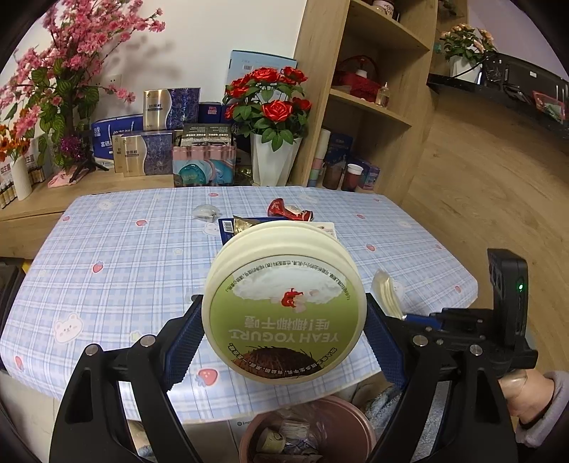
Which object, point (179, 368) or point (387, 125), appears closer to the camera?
point (179, 368)

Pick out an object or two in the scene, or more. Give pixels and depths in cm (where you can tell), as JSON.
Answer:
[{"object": "spoon", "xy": [387, 296], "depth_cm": 20.2}, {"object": "brown trash bin", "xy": [313, 431]}, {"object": "round cream yogurt tub", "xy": [284, 303], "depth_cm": 9.1}, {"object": "crumpled wrapper", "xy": [204, 212], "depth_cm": 46.9}]

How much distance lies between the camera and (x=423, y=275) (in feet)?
1.547

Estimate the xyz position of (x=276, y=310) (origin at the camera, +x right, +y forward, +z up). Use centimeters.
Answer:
(-0.3, 9.1, -3.2)

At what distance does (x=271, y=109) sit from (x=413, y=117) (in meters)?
0.601

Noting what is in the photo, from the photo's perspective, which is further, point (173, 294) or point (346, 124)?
point (346, 124)

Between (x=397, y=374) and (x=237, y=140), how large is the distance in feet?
2.967

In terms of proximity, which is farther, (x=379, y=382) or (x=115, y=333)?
(x=379, y=382)

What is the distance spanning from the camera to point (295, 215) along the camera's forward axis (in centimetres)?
48.0

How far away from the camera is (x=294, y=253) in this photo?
8.7cm

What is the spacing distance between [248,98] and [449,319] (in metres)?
0.671

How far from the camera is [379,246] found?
1.760 feet

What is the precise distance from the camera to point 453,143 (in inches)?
24.43

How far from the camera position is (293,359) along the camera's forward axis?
9.8 centimetres

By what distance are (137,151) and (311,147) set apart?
625 millimetres

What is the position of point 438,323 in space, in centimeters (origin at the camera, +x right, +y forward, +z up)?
(17.5, 18.7, -9.7)

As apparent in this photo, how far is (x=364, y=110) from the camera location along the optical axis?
36.99 inches

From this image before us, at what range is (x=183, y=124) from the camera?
667 mm
